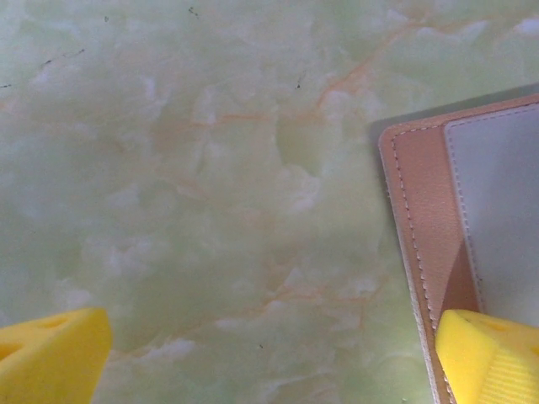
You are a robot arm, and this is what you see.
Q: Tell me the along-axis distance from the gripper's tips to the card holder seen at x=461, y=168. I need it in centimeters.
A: 2.3 centimeters.
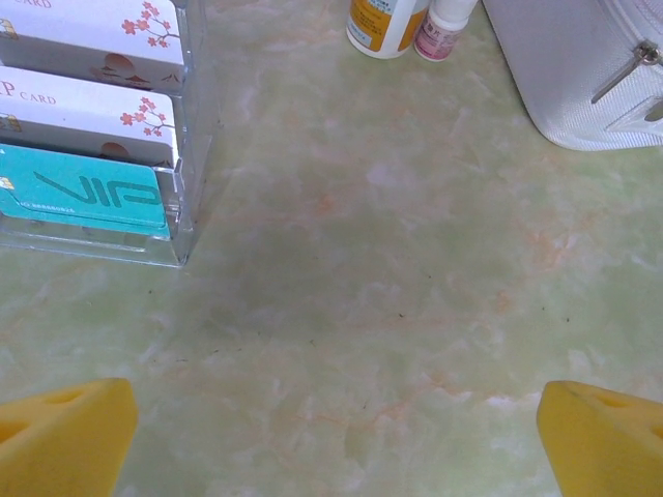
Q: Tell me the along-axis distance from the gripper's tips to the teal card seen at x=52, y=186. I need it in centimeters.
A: 11.1 centimeters.
